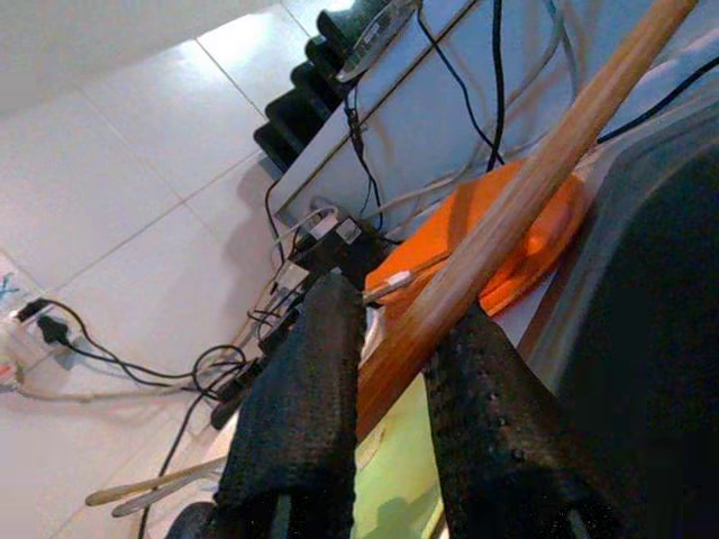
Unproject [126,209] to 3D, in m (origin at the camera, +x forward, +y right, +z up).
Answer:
(0.760, -0.394, 0.094)

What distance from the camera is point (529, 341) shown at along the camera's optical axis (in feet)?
0.889

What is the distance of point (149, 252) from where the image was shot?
762 mm

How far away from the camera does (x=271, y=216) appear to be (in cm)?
87.5

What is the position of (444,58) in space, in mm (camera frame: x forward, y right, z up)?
(477, 91, 219)

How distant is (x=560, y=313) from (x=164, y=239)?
685 millimetres

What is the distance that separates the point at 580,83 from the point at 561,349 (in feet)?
0.972

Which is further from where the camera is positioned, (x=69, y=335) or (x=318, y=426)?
(x=69, y=335)

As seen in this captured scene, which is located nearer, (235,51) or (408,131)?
(408,131)

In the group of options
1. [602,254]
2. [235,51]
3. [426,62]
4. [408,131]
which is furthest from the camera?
[235,51]

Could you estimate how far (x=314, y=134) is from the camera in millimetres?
761

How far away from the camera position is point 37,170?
71.6 cm

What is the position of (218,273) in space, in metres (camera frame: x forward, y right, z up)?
(0.809, -0.253, -0.015)

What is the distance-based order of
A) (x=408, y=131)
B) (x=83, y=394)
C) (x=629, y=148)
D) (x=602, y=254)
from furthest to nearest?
(x=83, y=394) → (x=408, y=131) → (x=629, y=148) → (x=602, y=254)

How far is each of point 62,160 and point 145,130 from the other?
5.63 inches

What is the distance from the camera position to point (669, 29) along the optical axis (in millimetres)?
110

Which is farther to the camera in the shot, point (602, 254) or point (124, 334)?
point (124, 334)

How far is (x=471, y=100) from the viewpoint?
0.489 metres

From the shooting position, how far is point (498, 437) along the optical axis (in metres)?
0.060

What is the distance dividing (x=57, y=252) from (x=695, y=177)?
804mm

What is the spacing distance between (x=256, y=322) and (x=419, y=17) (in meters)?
0.564

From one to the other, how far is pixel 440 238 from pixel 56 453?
628 millimetres

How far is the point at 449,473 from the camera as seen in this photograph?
0.219 ft
